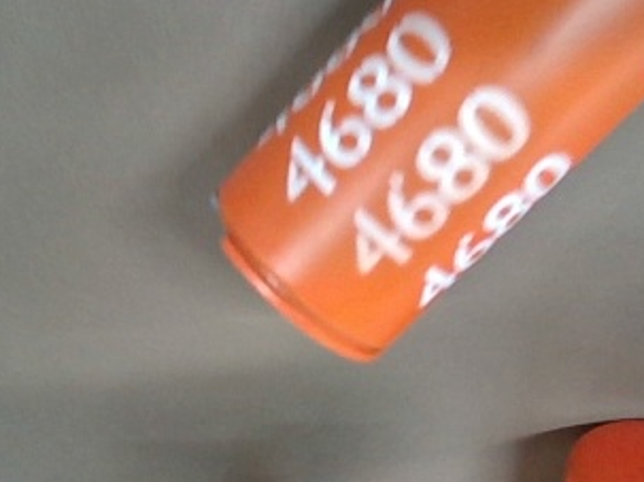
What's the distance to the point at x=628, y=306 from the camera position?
20.2cm
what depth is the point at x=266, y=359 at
19.4cm
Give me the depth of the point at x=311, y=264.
14.0cm
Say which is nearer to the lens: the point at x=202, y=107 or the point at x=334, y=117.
the point at x=334, y=117
